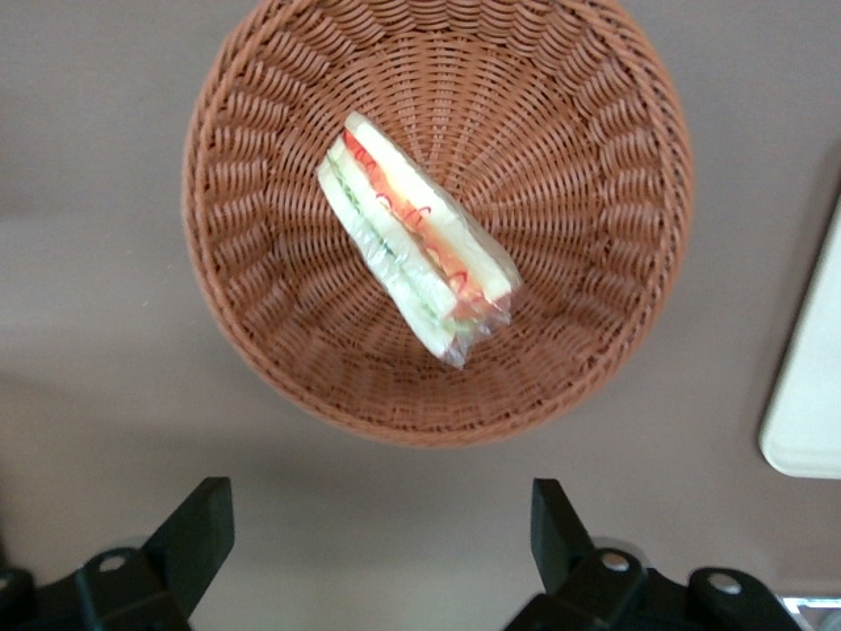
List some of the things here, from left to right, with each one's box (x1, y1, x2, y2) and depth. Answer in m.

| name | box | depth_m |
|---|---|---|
| brown wicker basket | [184, 0, 693, 446] | 0.312 |
| wrapped sandwich | [318, 112, 522, 368] | 0.239 |
| white plastic tray | [760, 202, 841, 479] | 0.398 |

